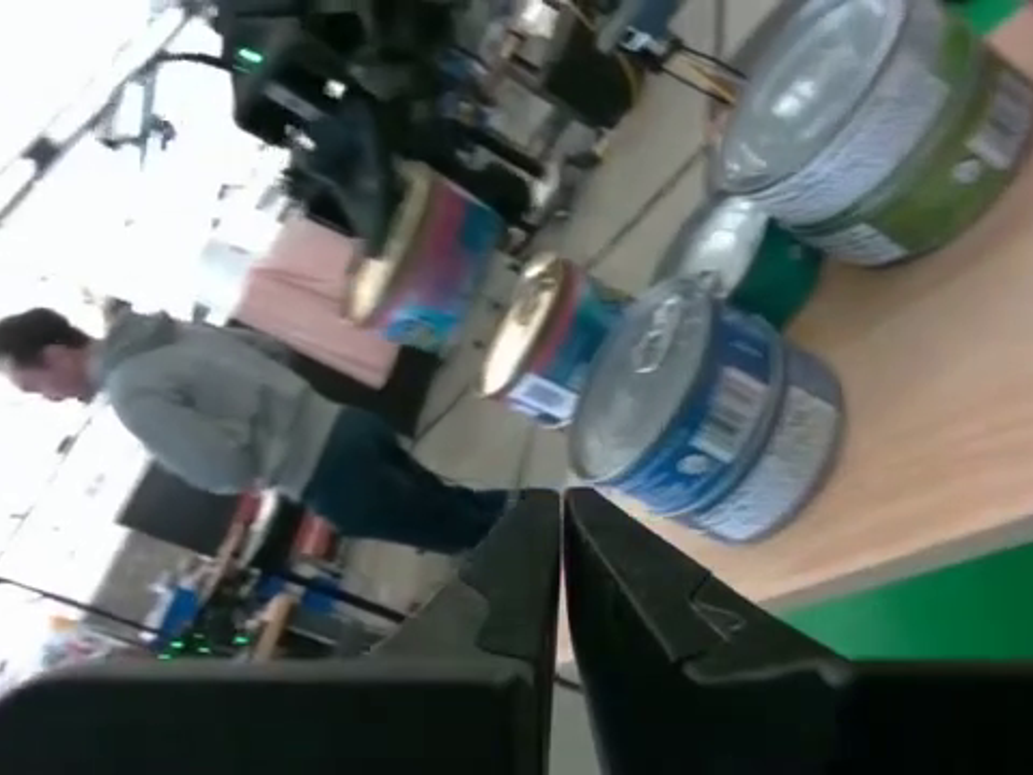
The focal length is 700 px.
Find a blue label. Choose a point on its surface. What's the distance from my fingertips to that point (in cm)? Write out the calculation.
Where the fingertips would meet: pixel (561, 516), depth: about 11.0 cm
Blue label: pixel (694, 459), depth: about 23.1 cm
Forward = object depth - fingertip depth = 23.1 - 11.0 = 12.1 cm
Right of the fingertips: about 5.5 cm
Down from the fingertips: about 0.3 cm
Straight-line distance = sqrt(forward^2 + right^2 + down^2) = sqrt(12.1^2 + 5.5^2 + 0.3^2) = 13.3 cm
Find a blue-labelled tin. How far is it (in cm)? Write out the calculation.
Location: (678, 397)
Edges: (630, 497), (724, 308)
Size in the image = sqrt((724 - 630)^2 + (497 - 308)^2) = 211 px
Physical size: about 7.2 cm
Distance from the camera = focal length * physical size / size in the image = 700 * 7.2 / 211 = 23.9 cm
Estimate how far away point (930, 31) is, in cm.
20.5
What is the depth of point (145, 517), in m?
2.822
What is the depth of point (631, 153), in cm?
390.7
